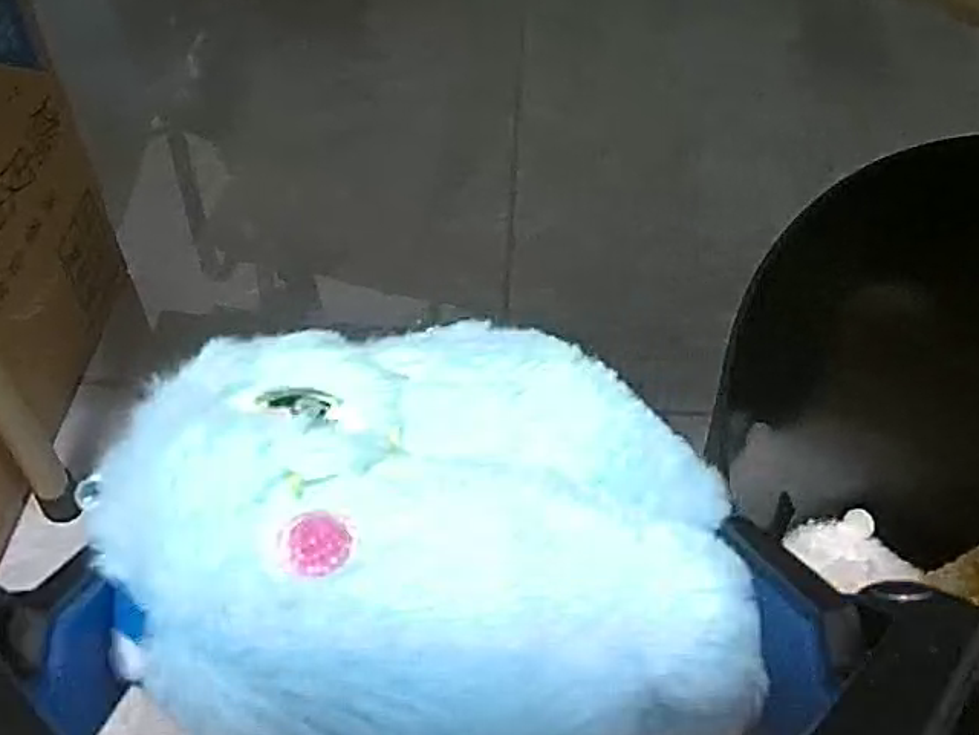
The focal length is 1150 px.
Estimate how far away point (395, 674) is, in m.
0.105
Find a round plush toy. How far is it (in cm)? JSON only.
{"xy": [427, 582], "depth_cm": 10.9}
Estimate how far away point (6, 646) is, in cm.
9.8
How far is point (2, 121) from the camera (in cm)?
48.9
